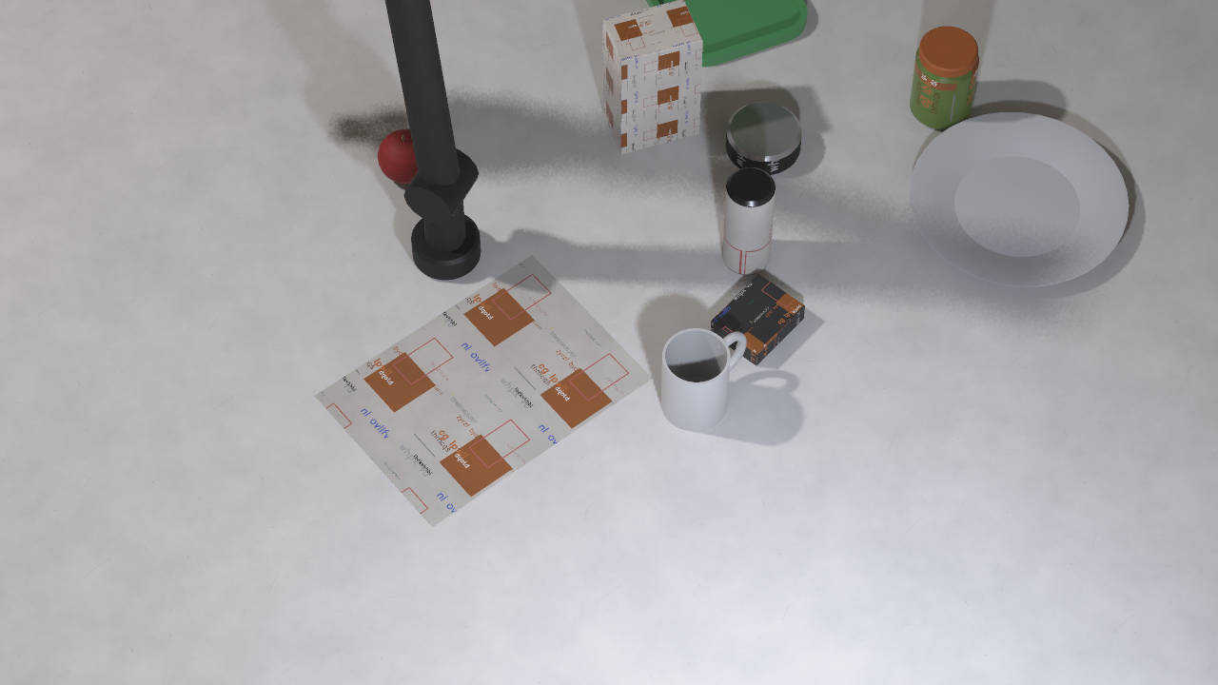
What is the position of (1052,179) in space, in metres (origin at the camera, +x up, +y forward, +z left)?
(0.184, 3.385, -0.500)

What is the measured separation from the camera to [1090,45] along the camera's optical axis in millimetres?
3500

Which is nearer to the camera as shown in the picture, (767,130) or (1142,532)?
(1142,532)

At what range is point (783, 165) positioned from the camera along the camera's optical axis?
3.381 m

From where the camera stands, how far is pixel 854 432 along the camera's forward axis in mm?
3201

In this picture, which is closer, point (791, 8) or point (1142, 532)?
point (1142, 532)

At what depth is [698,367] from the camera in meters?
3.222

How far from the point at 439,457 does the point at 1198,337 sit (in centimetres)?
83.6

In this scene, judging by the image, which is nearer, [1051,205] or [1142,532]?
[1142,532]

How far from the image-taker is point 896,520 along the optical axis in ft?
10.300

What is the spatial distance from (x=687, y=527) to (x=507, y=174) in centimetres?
50.2

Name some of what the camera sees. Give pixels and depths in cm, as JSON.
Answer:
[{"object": "plate", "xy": [1018, 199], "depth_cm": 336.9}]

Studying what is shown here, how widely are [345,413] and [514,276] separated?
252 millimetres

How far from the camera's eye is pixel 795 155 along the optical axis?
338.9 cm

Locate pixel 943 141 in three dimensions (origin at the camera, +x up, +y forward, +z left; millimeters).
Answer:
(228, 3398, -378)

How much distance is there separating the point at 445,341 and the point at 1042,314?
653 mm

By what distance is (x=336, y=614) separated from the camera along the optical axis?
3.078 m

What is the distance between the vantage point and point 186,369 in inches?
127.81
